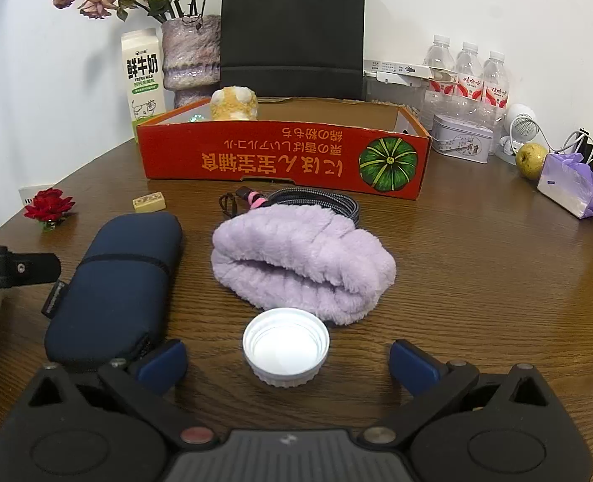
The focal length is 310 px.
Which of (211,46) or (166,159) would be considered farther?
(211,46)

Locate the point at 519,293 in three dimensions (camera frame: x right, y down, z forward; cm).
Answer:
(17.2, 3.6, 19.2)

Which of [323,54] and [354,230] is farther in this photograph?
[323,54]

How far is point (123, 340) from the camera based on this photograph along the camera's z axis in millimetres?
126

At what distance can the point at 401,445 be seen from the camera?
51 mm

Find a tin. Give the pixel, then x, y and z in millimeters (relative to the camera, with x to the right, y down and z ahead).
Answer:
(460, 138), at (278, -180, 456)

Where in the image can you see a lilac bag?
(569, 188)

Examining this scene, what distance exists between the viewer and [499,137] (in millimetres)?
525

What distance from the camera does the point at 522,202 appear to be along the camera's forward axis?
341mm

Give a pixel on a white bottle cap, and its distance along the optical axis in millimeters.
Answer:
(284, 345), 135 millimeters

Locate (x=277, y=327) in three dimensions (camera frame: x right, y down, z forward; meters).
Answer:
(-0.009, 0.040, 0.140)

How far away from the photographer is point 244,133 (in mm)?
300

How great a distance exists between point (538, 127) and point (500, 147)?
10.2 cm

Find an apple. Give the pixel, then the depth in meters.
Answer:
[531,159], 0.405 meters

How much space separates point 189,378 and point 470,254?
0.751 feet

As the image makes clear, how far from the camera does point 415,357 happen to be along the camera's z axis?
0.342 ft

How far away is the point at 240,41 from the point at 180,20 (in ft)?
0.396

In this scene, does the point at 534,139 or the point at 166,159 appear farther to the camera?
the point at 534,139

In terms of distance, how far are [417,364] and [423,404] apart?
0.133 feet

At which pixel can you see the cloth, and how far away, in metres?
(301, 257), 0.150 metres

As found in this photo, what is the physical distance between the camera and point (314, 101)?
0.475 meters

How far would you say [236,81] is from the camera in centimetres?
49.8
